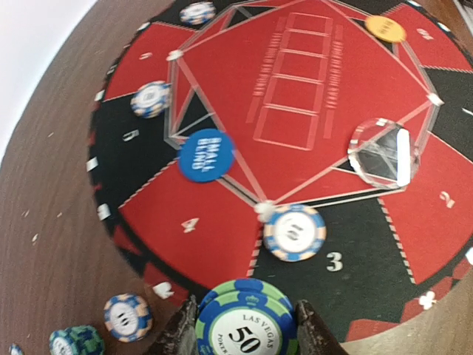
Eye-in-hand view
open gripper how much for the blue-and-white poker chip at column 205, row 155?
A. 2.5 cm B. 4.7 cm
B
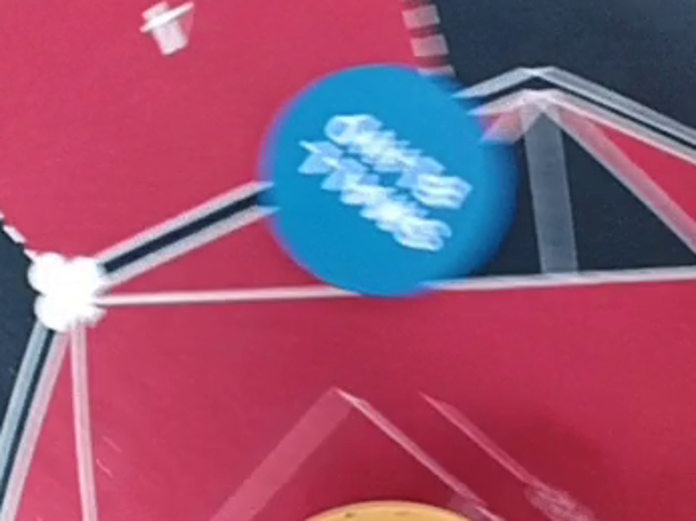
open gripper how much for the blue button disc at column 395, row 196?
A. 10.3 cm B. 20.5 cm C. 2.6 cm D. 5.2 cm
D
